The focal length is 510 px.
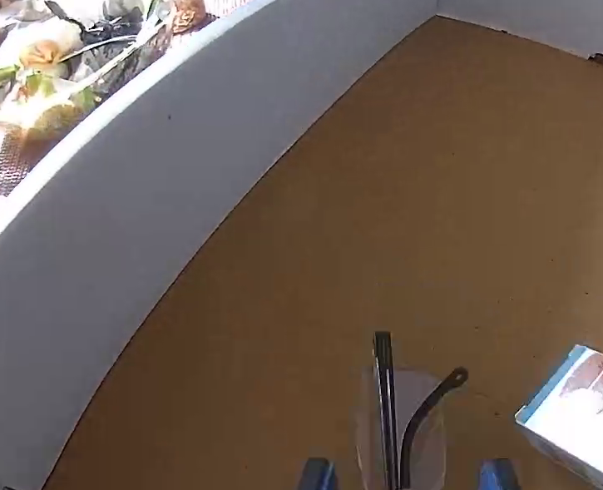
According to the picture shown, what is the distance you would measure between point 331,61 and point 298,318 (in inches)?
6.46

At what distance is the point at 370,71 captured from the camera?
34.6cm

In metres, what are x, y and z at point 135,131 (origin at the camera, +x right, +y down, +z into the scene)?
(-0.064, -0.045, 0.188)

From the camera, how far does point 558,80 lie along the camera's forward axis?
33.3 cm

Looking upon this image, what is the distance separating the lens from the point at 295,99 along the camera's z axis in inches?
11.07

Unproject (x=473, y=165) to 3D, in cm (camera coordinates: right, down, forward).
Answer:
(9.4, -4.7, 27.6)

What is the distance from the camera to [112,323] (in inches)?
8.27

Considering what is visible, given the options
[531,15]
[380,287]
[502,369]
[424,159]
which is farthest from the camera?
[531,15]

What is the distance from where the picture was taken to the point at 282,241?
252 mm

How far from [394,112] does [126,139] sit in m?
0.182

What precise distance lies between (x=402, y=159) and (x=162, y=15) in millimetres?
379

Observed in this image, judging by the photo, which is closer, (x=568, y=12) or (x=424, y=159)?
(x=424, y=159)

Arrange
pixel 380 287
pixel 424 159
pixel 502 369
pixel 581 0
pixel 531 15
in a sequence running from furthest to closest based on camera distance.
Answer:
pixel 531 15
pixel 581 0
pixel 424 159
pixel 380 287
pixel 502 369

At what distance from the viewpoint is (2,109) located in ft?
1.445

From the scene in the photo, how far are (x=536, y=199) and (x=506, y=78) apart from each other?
0.126 metres

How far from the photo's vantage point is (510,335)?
0.672 ft

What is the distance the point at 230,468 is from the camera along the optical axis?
0.183m

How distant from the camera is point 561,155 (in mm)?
277

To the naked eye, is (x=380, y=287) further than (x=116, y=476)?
Yes

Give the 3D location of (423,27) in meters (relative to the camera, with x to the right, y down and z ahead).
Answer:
(0.092, -0.184, 0.391)

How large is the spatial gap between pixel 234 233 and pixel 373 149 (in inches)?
3.72

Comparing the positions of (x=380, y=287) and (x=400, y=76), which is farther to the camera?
(x=400, y=76)

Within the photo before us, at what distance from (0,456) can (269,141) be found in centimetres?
19.9
